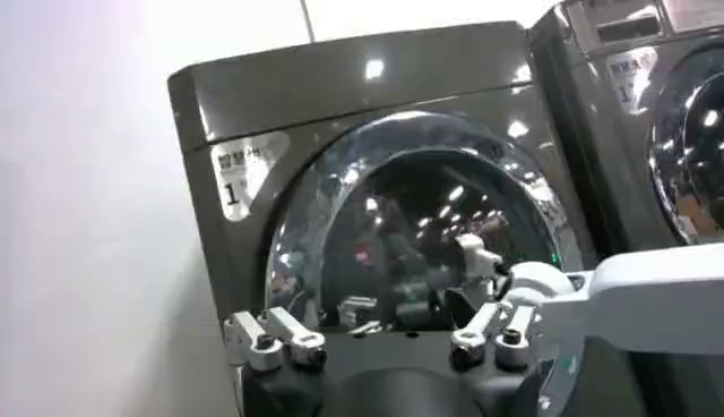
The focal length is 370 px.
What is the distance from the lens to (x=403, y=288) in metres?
0.58

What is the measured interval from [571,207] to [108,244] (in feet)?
4.38

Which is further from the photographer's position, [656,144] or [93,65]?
[93,65]

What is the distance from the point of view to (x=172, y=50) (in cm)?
138.1

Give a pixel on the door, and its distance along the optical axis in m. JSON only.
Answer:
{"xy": [396, 214], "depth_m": 0.612}

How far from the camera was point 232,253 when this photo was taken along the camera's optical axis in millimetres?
558

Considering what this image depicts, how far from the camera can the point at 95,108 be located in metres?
1.29

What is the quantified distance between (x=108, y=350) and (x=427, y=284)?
1.12 metres

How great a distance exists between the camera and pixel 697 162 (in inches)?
29.12

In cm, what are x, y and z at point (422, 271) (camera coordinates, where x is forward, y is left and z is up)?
(58.8, -9.9, -9.8)

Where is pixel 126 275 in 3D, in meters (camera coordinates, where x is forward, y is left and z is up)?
(1.216, 0.766, -0.219)

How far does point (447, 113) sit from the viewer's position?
631 millimetres

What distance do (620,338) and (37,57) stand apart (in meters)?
1.76

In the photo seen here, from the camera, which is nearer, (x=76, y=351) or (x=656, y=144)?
(x=656, y=144)

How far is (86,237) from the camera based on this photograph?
1211 millimetres

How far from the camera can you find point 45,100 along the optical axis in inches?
49.49

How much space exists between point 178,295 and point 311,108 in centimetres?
94.8
